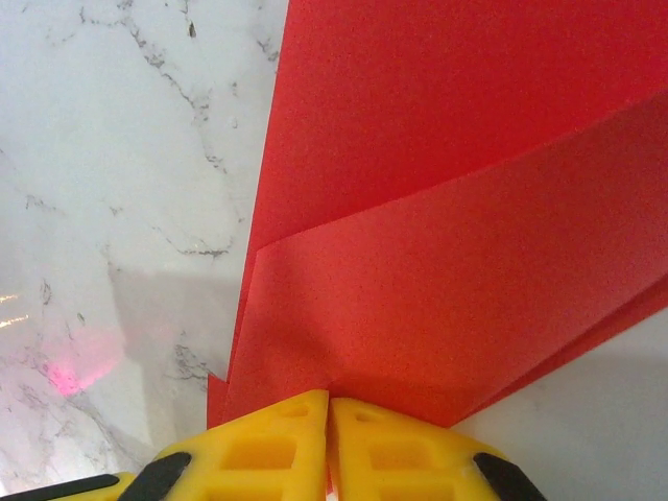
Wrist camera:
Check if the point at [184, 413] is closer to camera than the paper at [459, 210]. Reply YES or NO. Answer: NO
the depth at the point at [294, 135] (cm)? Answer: Looks like 7.7 cm.
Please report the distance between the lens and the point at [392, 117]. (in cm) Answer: It's roughly 6.5 cm from the lens.
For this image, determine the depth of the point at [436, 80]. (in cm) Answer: Depth: 6.0 cm.
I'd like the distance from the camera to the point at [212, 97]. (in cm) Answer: It's 8.8 cm away.
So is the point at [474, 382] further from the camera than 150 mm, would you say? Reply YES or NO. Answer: NO
